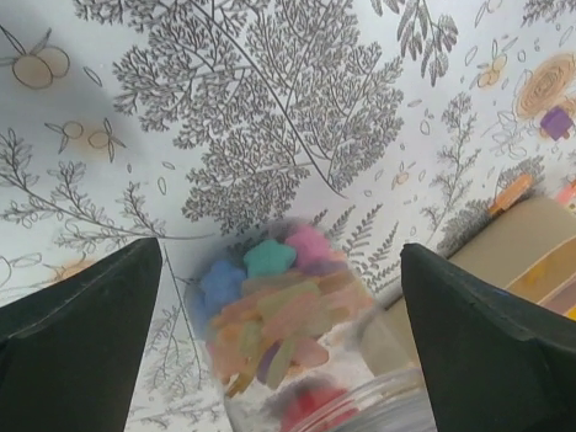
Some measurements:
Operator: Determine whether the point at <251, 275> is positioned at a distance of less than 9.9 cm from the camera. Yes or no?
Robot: no
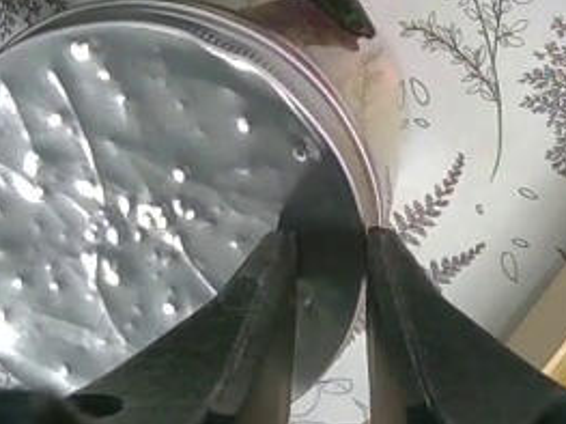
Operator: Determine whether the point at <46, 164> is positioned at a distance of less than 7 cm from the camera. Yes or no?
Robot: no
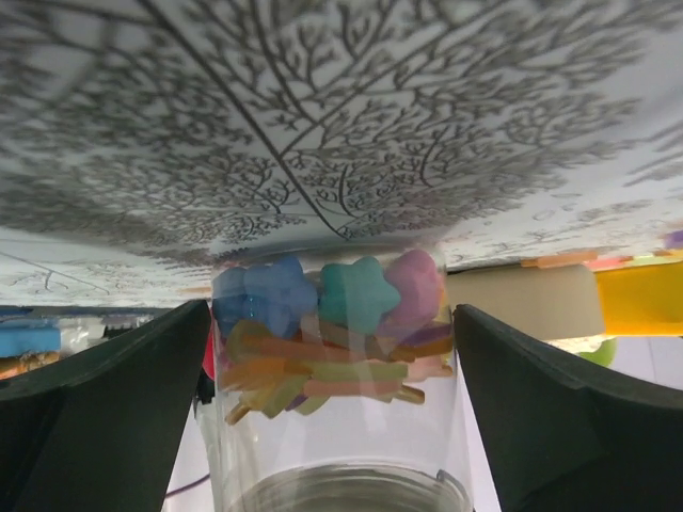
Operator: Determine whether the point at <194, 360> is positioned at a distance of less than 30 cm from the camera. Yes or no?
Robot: yes
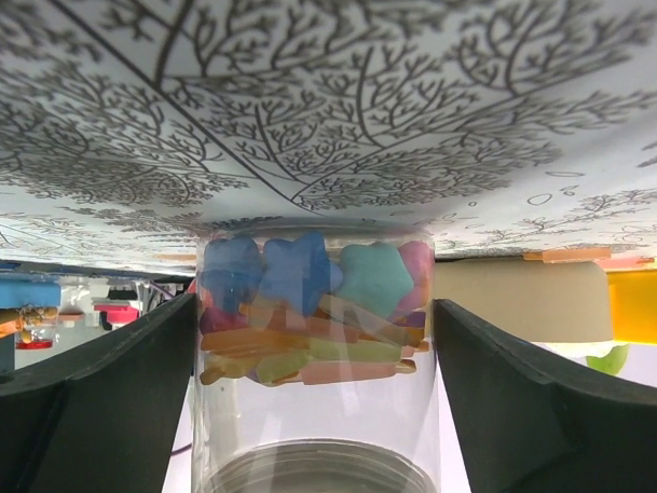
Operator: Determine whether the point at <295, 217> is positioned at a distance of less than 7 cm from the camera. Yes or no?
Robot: no
